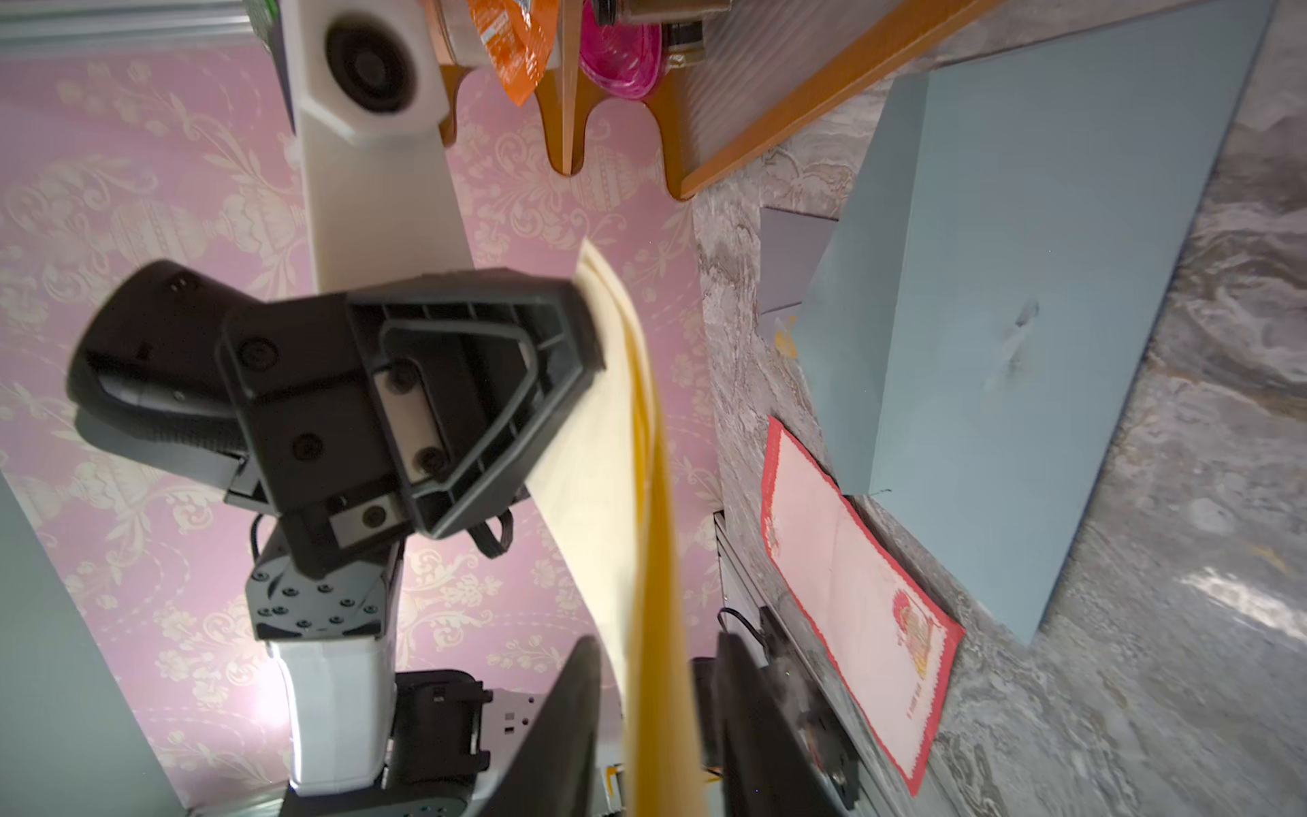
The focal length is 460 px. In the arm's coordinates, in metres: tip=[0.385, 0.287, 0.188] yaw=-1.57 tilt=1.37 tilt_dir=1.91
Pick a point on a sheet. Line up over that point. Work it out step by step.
Sheet: pixel (623, 395)
Going straight down, the gripper lands: right of the picture
Offset right in the picture: about -0.028 m
Offset up in the picture: about 0.046 m
Picture right, in the arm's axes = (cos(yaw), sin(yaw)) = (cos(-1.57), sin(-1.57)) = (0.001, -1.000)
Picture up, in the arm's axes = (-sin(yaw), cos(yaw)) = (1.000, 0.001)
Move = offset right * picture right + offset up * picture up = -0.028 * (0.001, -1.000) + 0.046 * (1.000, 0.001) = (0.046, 0.028) m
Goal = tip + move = (0.385, 0.287) + (0.046, 0.028) = (0.431, 0.315) m
Distance to move = sqrt(0.046^2 + 0.028^2) = 0.054 m
Lined up already (within 0.02 m)? 0.054 >= 0.02, so no
